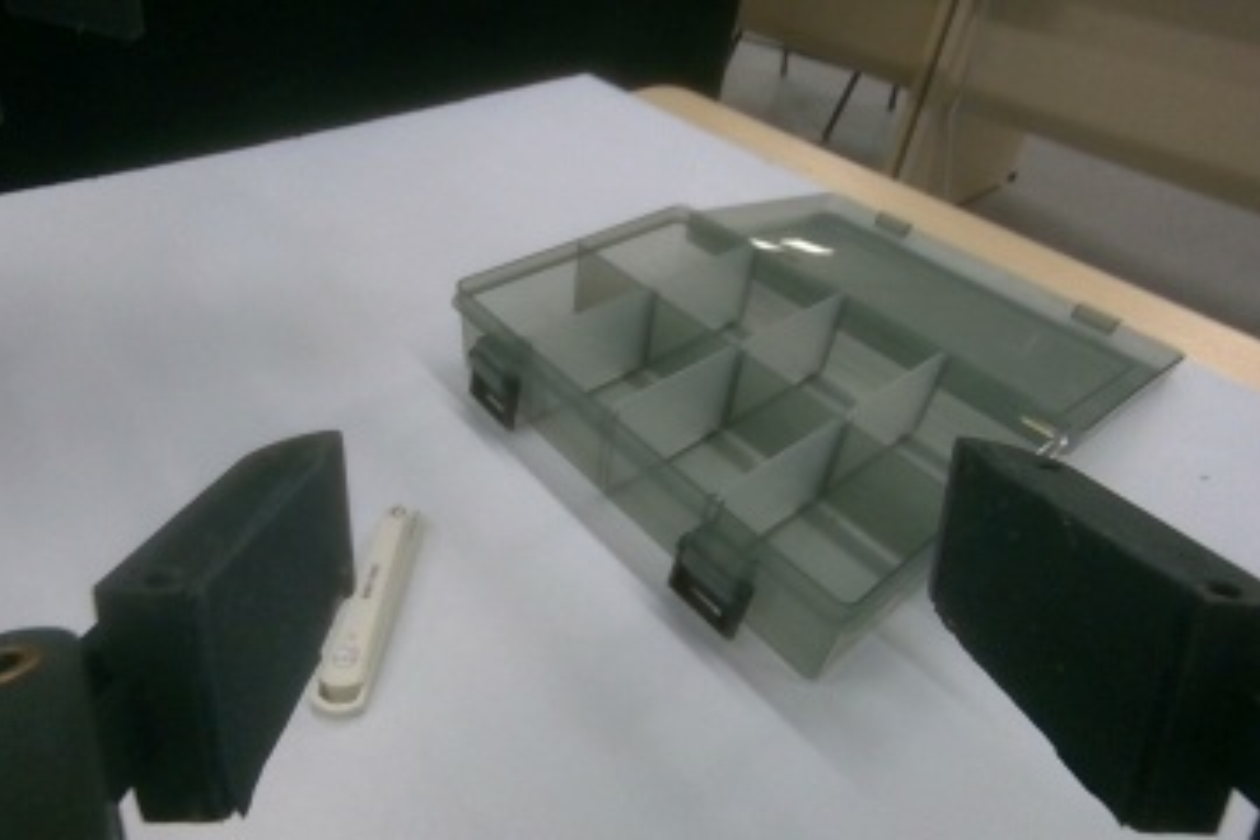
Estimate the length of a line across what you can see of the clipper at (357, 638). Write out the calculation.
Physical size ≈ 6.9 cm
Edges: (332, 712), (403, 507)
Size in the image = √((403 - 332)² + (712 - 507)²) = 217 px
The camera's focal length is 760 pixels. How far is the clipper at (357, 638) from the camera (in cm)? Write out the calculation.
Depth = focal length × physical size / size in the image = 760 × 6.9 / 217 = 24.2 cm
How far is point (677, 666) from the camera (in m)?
0.229
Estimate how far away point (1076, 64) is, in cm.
139.4
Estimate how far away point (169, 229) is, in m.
0.404
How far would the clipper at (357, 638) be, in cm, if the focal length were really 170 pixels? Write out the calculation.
Depth = focal length × physical size / size in the image = 170 × 6.9 / 217 = 5.4 cm
